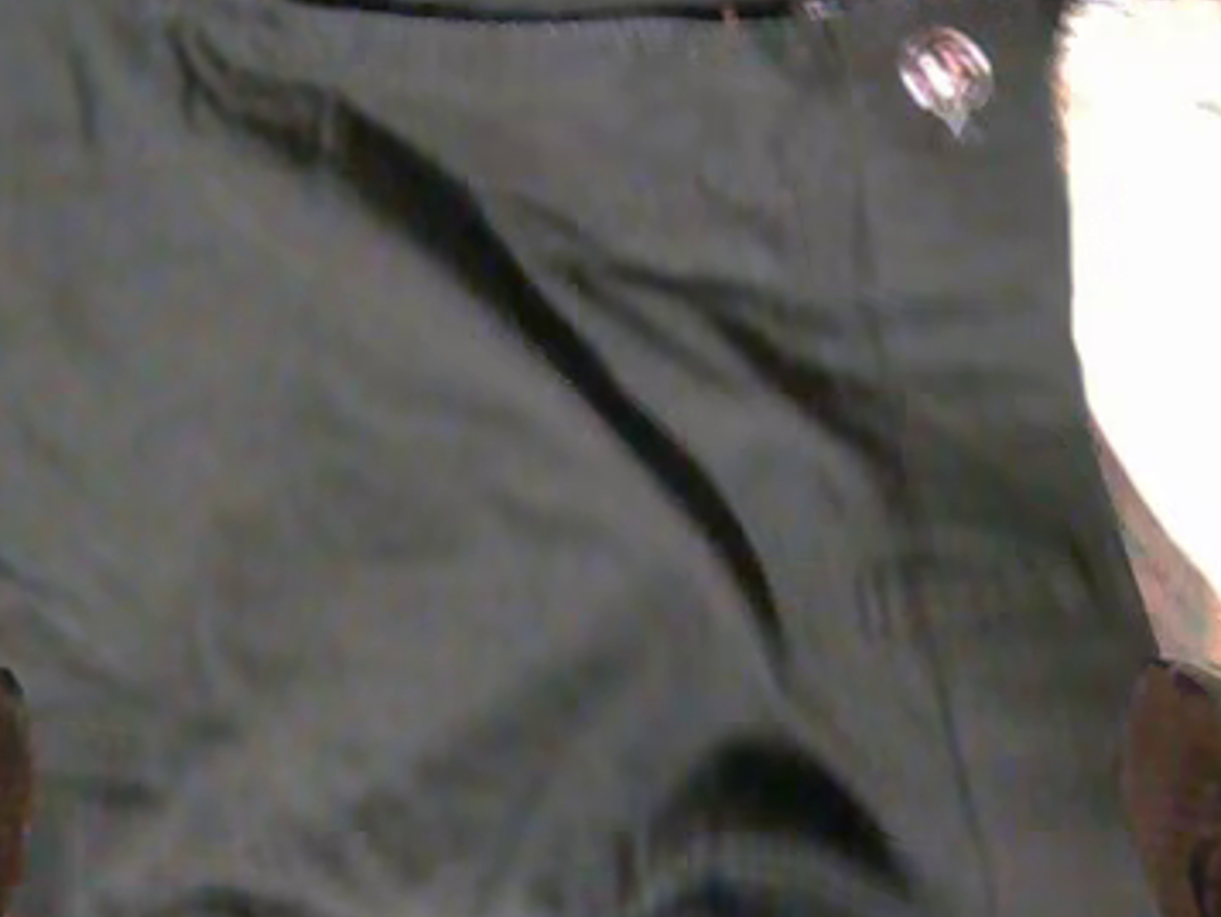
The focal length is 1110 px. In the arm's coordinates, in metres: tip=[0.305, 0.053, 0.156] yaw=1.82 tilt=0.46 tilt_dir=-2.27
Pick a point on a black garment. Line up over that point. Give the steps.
Black garment: pixel (309, 306)
Where the gripper would land: (773, 464)
Gap right in the image ~ -0.118 m
Gap up in the image ~ 0.034 m
Image right, in the arm's axes = (cos(yaw), sin(yaw)) = (cos(1.82), sin(1.82)) = (-0.247, 0.969)
Image up, in the arm's axes = (-sin(yaw), cos(yaw)) = (-0.969, -0.247)
Move = gap right * image right + gap up * image up = -0.118 * (-0.247, 0.969) + 0.034 * (-0.969, -0.247) = (-0.004, -0.123) m
Goal = tip + move = (0.305, 0.053) + (-0.004, -0.123) = (0.301, -0.070) m
Distance to move = sqrt((-0.004)**2 + (-0.123)**2) = 0.123 m
Already lined up (within 0.02 m)? 0.123 >= 0.02, so no
